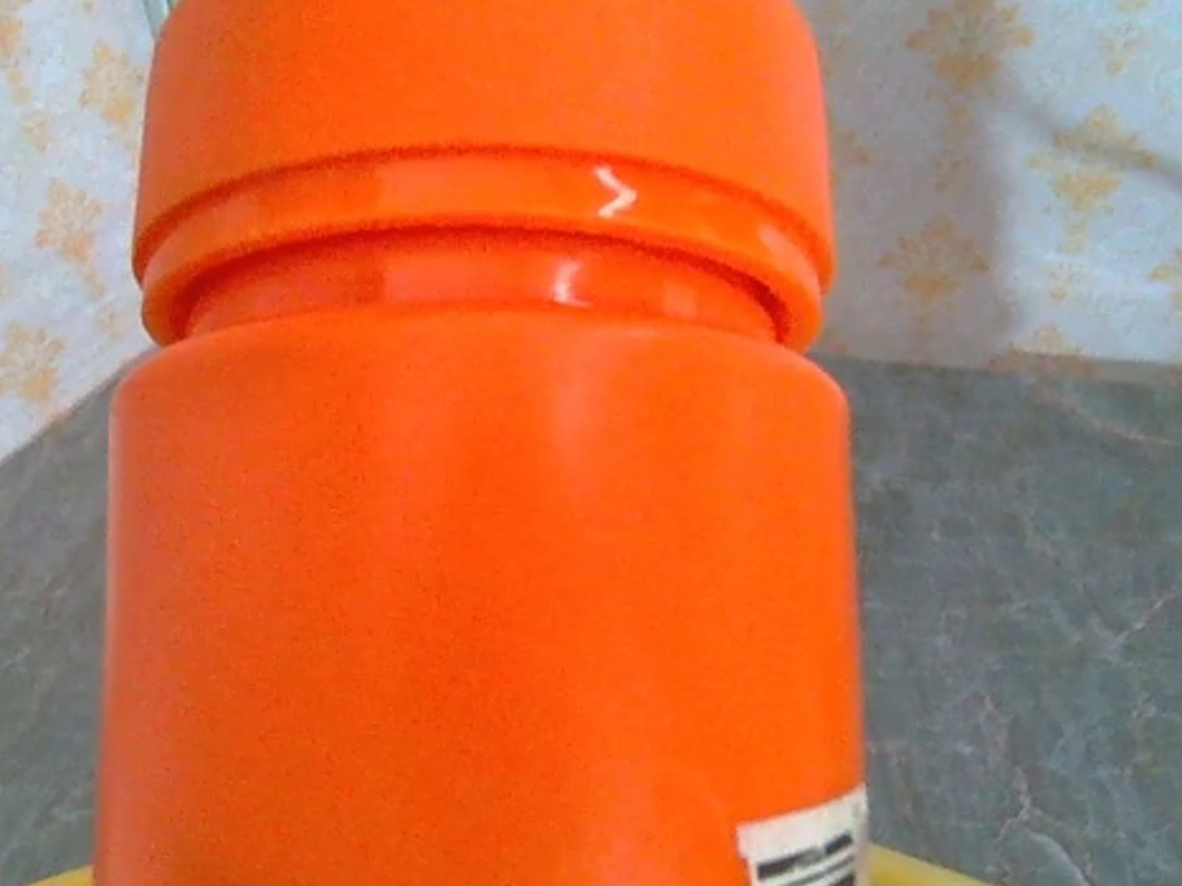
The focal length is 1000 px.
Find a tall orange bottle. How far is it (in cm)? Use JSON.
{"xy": [484, 803], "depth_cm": 4.8}
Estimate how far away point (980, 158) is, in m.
0.548
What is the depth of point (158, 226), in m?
0.060
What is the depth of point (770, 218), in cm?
6.0
